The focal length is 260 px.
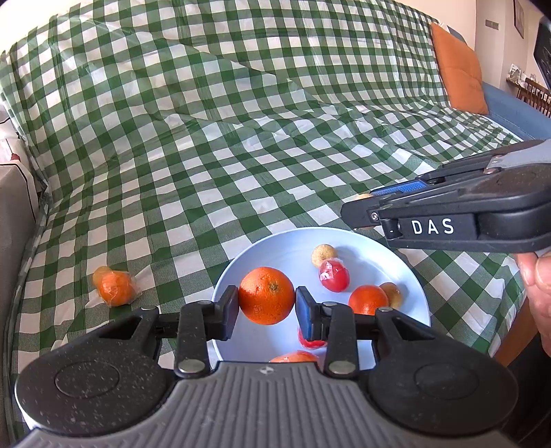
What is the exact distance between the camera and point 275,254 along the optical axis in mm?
270

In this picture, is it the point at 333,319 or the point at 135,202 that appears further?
the point at 135,202

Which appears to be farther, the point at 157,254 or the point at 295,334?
the point at 157,254

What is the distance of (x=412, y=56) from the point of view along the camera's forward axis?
671mm

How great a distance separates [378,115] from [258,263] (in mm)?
551

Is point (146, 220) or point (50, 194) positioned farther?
point (50, 194)

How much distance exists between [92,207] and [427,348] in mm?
466

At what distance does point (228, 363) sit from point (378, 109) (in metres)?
0.730

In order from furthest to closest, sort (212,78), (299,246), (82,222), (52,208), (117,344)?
1. (212,78)
2. (52,208)
3. (82,222)
4. (299,246)
5. (117,344)

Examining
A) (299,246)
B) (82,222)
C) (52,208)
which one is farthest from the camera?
(52,208)

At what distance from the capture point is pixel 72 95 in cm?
35.7

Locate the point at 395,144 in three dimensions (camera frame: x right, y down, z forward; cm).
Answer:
(26.6, -17.7, 47.0)

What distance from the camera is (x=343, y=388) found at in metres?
0.052

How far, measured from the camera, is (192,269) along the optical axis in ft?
0.914

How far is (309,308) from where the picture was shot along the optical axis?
10.8cm

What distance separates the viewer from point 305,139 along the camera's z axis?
19.31 inches

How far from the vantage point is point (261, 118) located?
0.507 m

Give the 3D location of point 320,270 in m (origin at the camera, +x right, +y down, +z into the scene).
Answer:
(0.050, 0.039, 0.239)

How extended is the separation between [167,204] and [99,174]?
0.684ft

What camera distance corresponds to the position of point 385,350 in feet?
0.228

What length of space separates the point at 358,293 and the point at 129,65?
57.3cm

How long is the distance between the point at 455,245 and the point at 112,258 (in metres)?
0.341

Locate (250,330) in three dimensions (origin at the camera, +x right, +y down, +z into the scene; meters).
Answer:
(-0.016, 0.089, 0.215)
